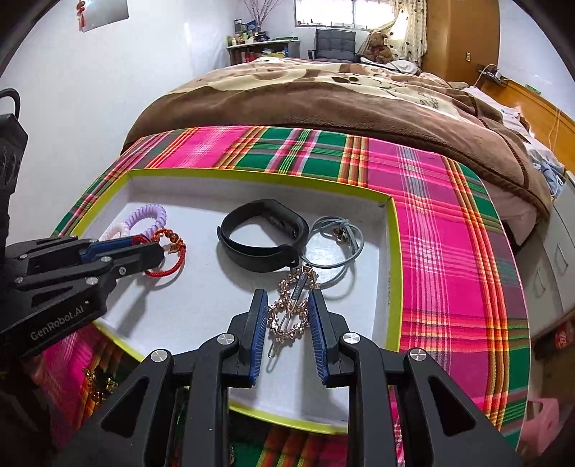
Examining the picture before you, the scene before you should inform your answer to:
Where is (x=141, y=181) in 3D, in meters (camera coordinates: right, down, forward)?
(-0.166, -0.068, 0.209)

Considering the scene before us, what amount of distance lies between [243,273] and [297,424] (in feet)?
0.339

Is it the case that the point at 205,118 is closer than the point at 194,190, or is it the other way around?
the point at 194,190

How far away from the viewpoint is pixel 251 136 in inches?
11.17

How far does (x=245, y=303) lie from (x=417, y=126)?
0.625 metres

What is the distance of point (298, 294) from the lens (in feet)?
0.439

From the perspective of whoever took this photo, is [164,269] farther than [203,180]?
No

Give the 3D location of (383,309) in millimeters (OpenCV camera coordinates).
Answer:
(58, 41, 118)

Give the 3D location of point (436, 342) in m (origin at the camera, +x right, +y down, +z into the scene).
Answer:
(0.098, 0.067, 0.109)

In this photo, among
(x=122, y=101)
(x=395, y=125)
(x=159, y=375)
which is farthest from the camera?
(x=122, y=101)

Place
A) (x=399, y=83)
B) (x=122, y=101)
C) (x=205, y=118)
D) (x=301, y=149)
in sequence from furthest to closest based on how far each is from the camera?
1. (x=122, y=101)
2. (x=399, y=83)
3. (x=205, y=118)
4. (x=301, y=149)

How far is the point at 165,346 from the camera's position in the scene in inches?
4.62

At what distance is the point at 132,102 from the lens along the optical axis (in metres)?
1.054

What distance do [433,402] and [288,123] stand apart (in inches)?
24.44

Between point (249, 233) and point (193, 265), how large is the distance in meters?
0.051

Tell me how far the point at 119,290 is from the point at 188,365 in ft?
0.422

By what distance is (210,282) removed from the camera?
0.481 feet

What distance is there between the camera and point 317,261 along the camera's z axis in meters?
0.153

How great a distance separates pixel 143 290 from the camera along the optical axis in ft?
0.467

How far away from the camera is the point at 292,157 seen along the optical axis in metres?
0.240

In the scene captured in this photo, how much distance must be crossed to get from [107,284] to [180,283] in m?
0.062

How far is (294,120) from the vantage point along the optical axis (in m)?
0.537

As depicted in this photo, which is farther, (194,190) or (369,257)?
(194,190)
